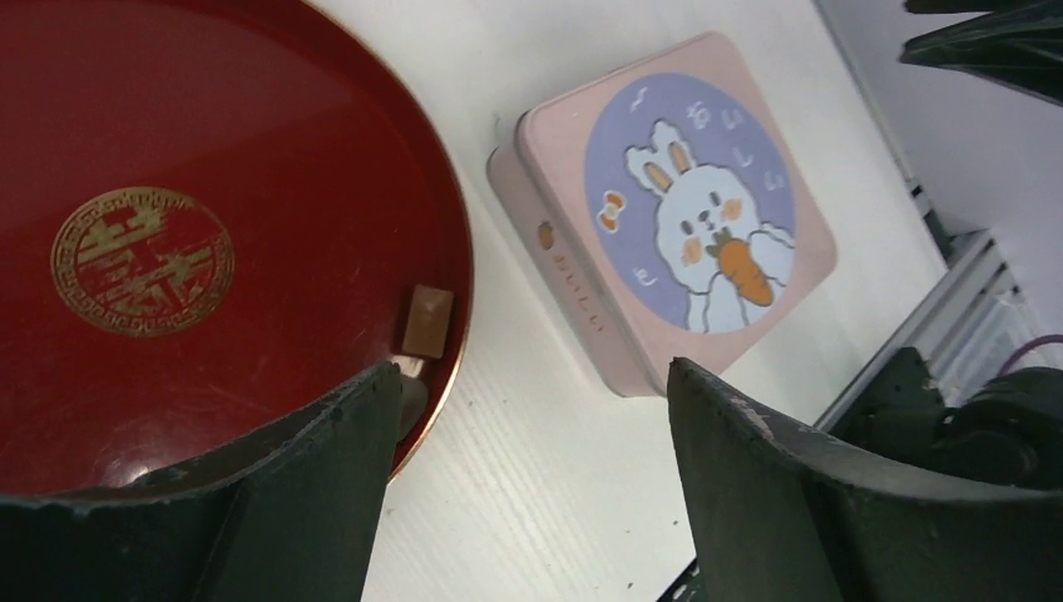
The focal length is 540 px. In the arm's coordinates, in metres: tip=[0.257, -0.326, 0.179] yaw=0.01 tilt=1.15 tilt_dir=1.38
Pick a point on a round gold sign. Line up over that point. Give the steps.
Round gold sign: at (142, 250)
Spot straight below the gripper: (421, 397)
Gap right in the image ~ -0.130 m
Gap up in the image ~ 0.065 m
Image right, in the arm's axes = (cos(yaw), sin(yaw)) = (cos(0.01), sin(0.01)) = (1.000, 0.010)
Image up, in the arm's axes = (-sin(yaw), cos(yaw)) = (-0.010, 1.000)
Move = gap right * image right + gap up * image up = -0.130 * (1.000, 0.010) + 0.065 * (-0.010, 1.000) = (-0.131, 0.064) m
Target = tip + move = (0.257, -0.326) + (-0.131, 0.064) = (0.126, -0.262) m
Length of the move = sqrt((-0.131)**2 + 0.064**2) = 0.146 m
Lined up before the move (within 0.02 m)? 0.146 >= 0.02, so no
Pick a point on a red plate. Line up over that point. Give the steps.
Red plate: at (233, 210)
Spot straight below the gripper: (421, 397)
Gap right in the image ~ -0.095 m
Gap up in the image ~ 0.091 m
Image right, in the arm's axes = (cos(yaw), sin(yaw)) = (cos(0.01), sin(0.01)) = (1.000, 0.010)
Image up, in the arm's axes = (-sin(yaw), cos(yaw)) = (-0.010, 1.000)
Move = gap right * image right + gap up * image up = -0.095 * (1.000, 0.010) + 0.091 * (-0.010, 1.000) = (-0.096, 0.090) m
Target = tip + move = (0.257, -0.326) + (-0.096, 0.090) = (0.161, -0.236) m
Length of the move = sqrt((-0.096)**2 + 0.090**2) = 0.132 m
Lined up before the move (within 0.02 m)? 0.132 >= 0.02, so no
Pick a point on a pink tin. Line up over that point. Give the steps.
Pink tin: at (647, 181)
Spot straight below the gripper: (421, 397)
Gap right in the image ~ 0.115 m
Gap up in the image ~ 0.123 m
Image right, in the arm's axes = (cos(yaw), sin(yaw)) = (cos(0.01), sin(0.01)) = (1.000, 0.010)
Image up, in the arm's axes = (-sin(yaw), cos(yaw)) = (-0.010, 1.000)
Move = gap right * image right + gap up * image up = 0.115 * (1.000, 0.010) + 0.123 * (-0.010, 1.000) = (0.114, 0.124) m
Target = tip + move = (0.257, -0.326) + (0.114, 0.124) = (0.371, -0.202) m
Length of the move = sqrt(0.114**2 + 0.124**2) = 0.168 m
Lined up before the move (within 0.02 m)? 0.168 >= 0.02, so no
